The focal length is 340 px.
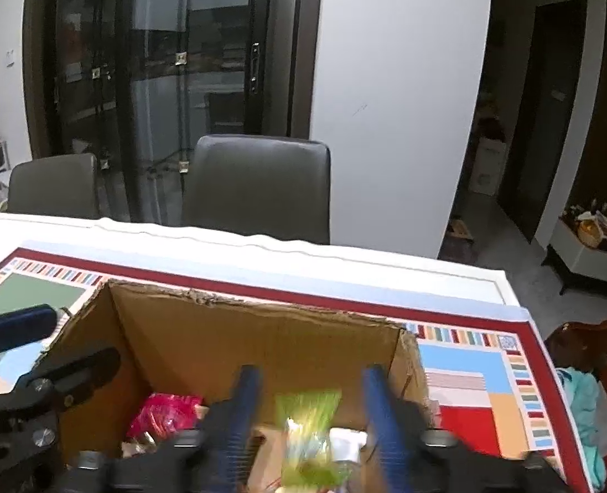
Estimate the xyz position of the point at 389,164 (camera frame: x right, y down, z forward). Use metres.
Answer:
(0.321, -0.314, 1.234)

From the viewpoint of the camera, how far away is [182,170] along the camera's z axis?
4.993 ft

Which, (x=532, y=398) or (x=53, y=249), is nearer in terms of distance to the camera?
(x=532, y=398)

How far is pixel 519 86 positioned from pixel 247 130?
280.0 cm

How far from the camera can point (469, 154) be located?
2.983 meters

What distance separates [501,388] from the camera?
1.097ft

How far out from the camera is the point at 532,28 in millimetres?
2157

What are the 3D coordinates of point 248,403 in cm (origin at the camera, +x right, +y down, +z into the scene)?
(-1.8, 4.9, 9.8)

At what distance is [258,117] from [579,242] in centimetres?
194.0

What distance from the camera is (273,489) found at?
0.224 metres

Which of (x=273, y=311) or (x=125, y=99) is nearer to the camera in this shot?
(x=273, y=311)

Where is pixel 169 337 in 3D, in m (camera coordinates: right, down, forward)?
(-0.107, 0.070, 0.250)

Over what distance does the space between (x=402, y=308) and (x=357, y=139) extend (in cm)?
89.4

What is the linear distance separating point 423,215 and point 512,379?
103.4cm

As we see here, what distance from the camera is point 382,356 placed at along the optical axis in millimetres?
228

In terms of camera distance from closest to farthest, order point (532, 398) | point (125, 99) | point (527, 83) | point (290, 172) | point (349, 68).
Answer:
1. point (532, 398)
2. point (290, 172)
3. point (349, 68)
4. point (125, 99)
5. point (527, 83)

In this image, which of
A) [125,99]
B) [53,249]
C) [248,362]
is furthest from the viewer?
[125,99]

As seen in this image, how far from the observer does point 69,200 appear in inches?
28.60

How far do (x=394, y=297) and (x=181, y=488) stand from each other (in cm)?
45.1

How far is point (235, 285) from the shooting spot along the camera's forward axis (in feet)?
1.587

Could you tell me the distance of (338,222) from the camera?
138.6cm

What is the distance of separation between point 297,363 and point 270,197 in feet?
2.077
